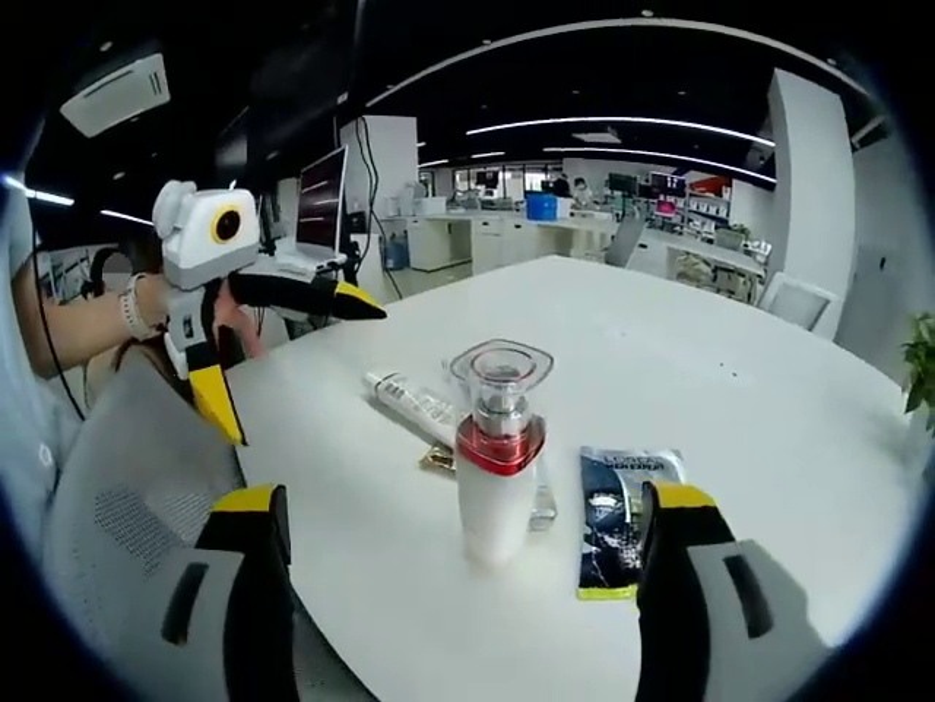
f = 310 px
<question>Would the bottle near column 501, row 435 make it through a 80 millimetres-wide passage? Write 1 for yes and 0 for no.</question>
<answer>1</answer>
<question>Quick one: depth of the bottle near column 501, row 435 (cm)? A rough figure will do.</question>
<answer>13 centimetres, roughly.</answer>
